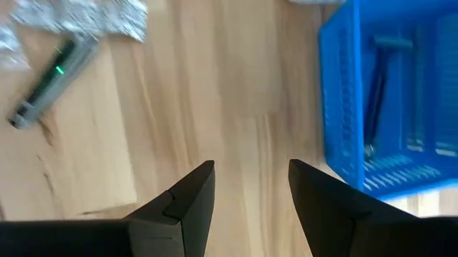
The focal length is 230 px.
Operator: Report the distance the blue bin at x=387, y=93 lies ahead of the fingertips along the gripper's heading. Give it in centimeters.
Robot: Approx. 12.9 cm.
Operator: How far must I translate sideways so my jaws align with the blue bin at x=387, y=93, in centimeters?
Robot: About 14.2 cm right, I think.
